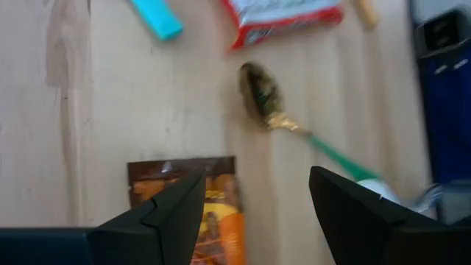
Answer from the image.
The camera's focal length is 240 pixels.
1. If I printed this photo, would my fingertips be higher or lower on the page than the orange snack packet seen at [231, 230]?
Higher
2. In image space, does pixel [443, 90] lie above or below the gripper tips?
Above
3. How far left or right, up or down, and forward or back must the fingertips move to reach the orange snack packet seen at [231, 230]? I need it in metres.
Left: 0.015 meters / down: 0.064 meters / forward: 0.037 meters
